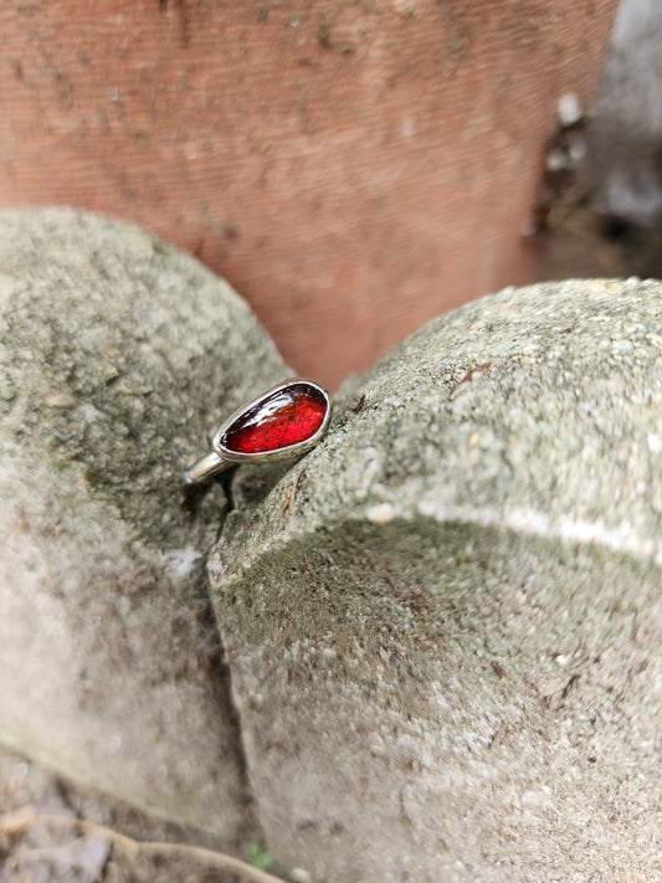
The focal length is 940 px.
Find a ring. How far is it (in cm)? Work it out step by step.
Position in the image: (267, 429)
Opposite edges: (184, 476), (328, 395)
Span in pixels = sqrt((328 - 184)^2 + (476 - 395)^2) = 165 px
True span: about 2.0 cm
Depth = focal length * true span / span in pixels = 940 * 2.0 / 165 = 11.4 cm
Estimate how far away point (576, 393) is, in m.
0.099
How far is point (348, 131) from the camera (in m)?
0.145
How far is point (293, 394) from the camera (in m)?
0.114
